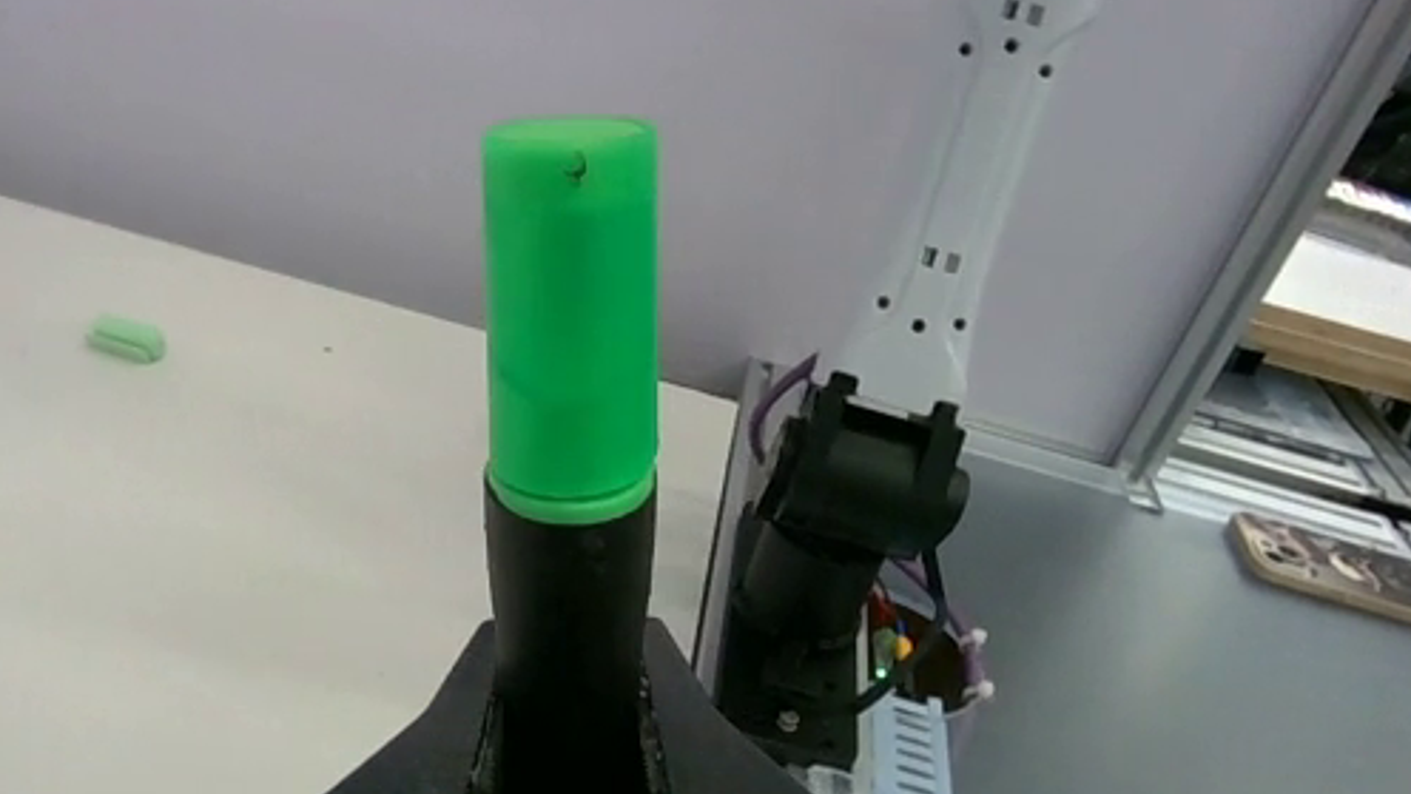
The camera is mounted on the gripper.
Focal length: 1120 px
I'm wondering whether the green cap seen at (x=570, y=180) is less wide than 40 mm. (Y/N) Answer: Y.
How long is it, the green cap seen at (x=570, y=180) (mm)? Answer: 35 mm.
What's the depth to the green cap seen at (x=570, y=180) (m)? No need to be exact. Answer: 0.09 m.
